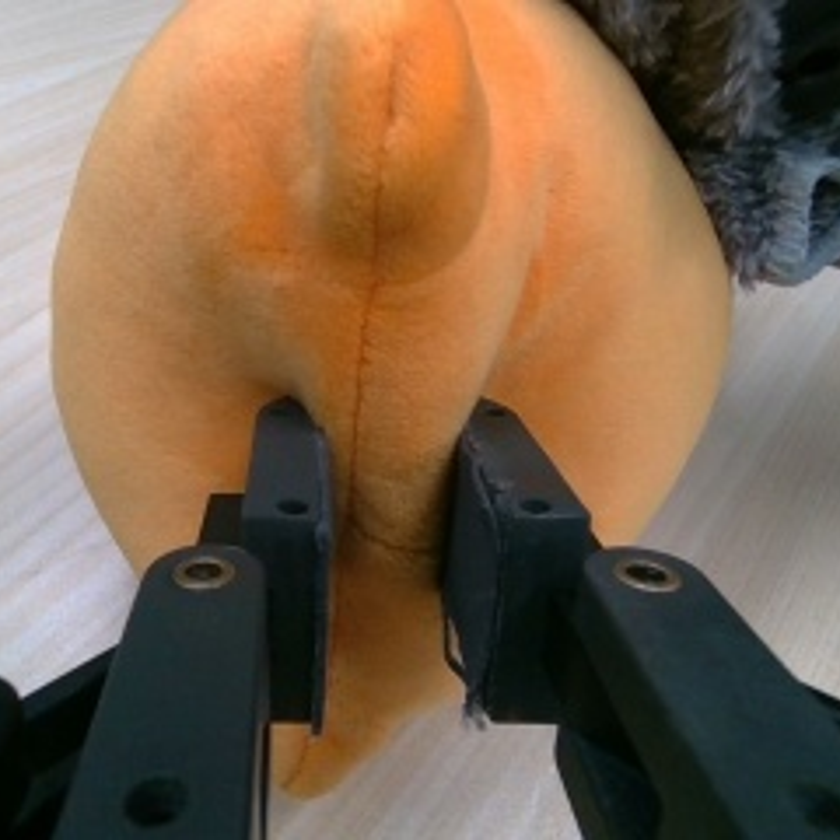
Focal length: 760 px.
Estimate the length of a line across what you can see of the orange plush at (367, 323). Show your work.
Physical span ≈ 9.6 cm
Endpoints: (98, 506), (657, 127)
Span in the image = sqrt((657 - 98)^2 + (506 - 127)^2) = 675 px
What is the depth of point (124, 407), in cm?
10.3
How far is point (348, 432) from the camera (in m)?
0.09
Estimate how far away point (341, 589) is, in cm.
9.7
